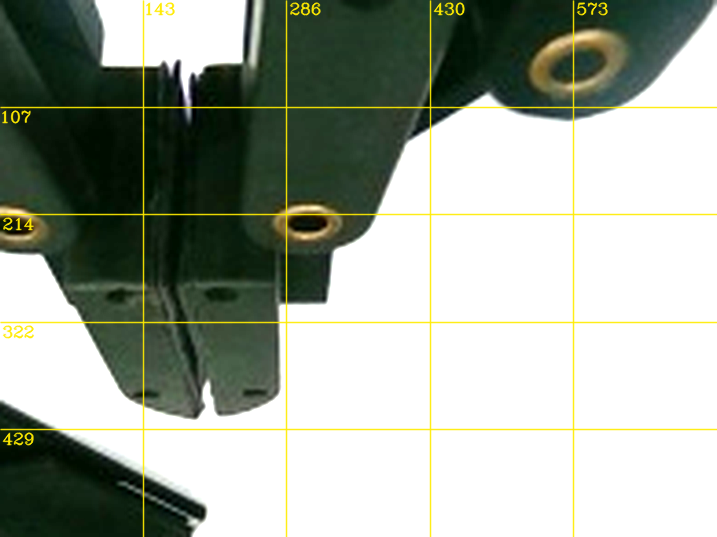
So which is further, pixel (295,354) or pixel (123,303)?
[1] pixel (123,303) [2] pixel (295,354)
2
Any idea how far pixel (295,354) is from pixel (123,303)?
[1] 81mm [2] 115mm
2
